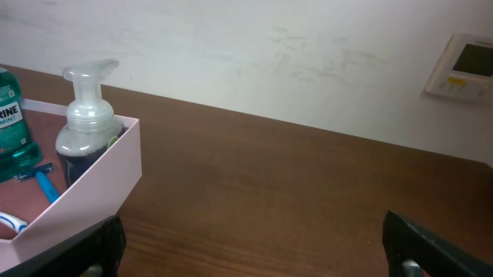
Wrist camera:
What lateral correction lines the TCP up with the teal mouthwash bottle at (19,149)?
29 cm to the left
Distance from the jaw tips to the teal mouthwash bottle at (19,149) along the approach axis?
Around 21 cm
